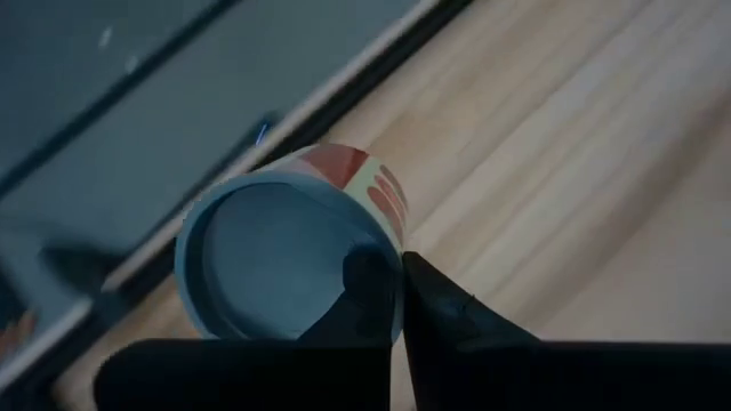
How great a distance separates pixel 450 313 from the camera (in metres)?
0.069

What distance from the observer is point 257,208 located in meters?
0.113

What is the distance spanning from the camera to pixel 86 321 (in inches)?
13.65

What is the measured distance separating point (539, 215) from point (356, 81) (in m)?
0.213

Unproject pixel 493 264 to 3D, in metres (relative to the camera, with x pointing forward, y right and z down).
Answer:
(0.333, 0.113, 0.050)

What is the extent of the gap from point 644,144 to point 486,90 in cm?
15.6

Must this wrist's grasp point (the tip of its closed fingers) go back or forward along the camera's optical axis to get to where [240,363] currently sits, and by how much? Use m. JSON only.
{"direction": "back", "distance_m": 0.075}

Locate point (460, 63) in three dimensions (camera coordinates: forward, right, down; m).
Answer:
(0.373, 0.094, -0.147)

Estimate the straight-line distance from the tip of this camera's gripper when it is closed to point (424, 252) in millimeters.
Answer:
235

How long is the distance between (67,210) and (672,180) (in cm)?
59.3

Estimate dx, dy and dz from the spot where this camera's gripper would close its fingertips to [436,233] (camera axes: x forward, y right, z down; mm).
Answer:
(232, 53, 4)

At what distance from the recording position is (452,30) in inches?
15.00

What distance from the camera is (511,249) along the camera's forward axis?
0.335m

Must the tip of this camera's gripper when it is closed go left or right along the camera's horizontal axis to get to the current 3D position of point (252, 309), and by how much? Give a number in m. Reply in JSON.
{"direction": "left", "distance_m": 0.048}

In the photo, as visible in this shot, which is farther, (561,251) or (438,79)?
(438,79)

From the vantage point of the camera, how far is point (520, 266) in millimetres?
331

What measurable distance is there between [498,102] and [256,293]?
321mm

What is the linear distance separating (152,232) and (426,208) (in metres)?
0.268

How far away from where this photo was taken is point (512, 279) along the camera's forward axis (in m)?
0.330

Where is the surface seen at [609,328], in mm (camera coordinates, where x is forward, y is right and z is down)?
(316, 208, 103)

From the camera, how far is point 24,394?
0.331 m

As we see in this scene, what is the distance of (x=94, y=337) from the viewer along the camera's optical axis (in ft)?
1.134

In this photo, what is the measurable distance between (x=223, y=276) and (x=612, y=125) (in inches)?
14.88
